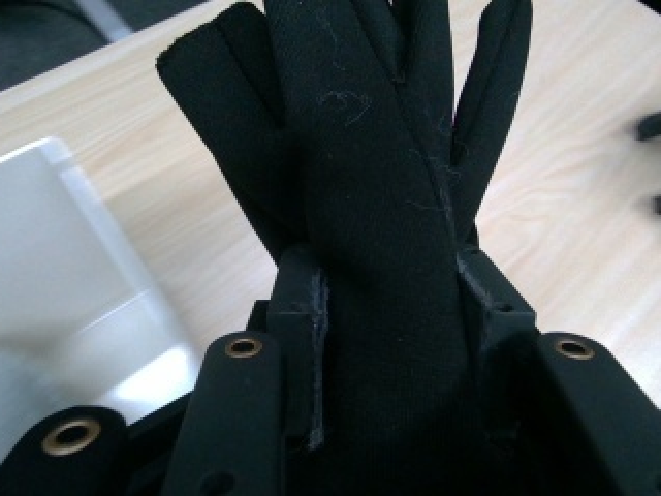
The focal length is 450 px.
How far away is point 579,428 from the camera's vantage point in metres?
0.055

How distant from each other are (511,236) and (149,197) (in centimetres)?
27.8

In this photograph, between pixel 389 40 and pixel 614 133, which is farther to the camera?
pixel 614 133

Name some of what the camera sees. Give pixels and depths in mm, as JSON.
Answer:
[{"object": "glove", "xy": [368, 207], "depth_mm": 90}]

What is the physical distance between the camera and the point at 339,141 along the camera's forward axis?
0.299 feet

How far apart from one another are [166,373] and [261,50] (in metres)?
0.237

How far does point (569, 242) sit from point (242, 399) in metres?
0.351

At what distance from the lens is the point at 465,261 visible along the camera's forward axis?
0.095 m

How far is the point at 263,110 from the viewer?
98 millimetres

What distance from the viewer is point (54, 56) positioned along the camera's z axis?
1289 mm

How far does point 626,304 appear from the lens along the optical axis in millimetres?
327

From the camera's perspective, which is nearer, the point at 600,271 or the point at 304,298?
the point at 304,298

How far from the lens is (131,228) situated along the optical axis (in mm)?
328

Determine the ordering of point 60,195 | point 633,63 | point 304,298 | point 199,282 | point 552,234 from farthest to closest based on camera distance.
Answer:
point 633,63 → point 552,234 → point 199,282 → point 60,195 → point 304,298

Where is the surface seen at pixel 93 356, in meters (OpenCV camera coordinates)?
(-0.147, 0.068, 0.282)

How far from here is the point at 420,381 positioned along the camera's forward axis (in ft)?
0.272

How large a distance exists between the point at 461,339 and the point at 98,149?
354mm

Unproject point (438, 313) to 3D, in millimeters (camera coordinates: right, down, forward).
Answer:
(21, 12, 85)
